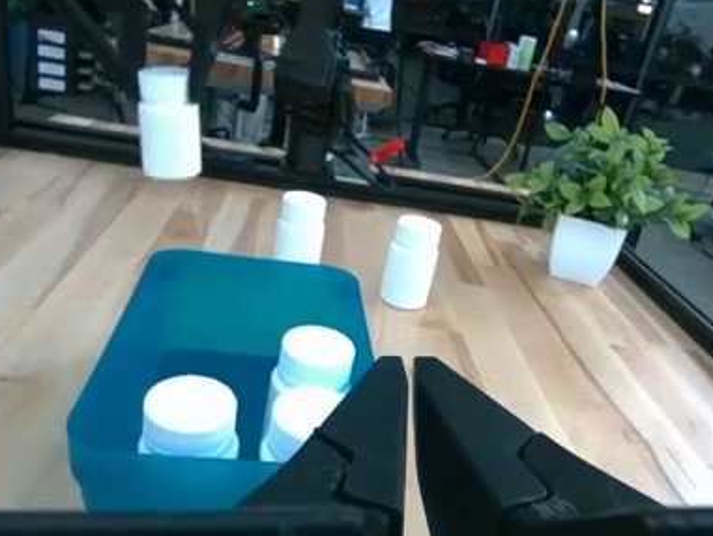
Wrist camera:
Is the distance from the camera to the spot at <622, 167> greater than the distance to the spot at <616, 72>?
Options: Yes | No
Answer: No
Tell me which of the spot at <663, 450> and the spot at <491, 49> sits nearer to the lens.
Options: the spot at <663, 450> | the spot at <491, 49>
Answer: the spot at <663, 450>
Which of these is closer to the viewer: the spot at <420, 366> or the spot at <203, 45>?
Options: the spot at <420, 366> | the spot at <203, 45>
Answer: the spot at <420, 366>
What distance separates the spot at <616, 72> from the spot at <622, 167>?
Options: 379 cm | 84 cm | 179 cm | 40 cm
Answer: 379 cm
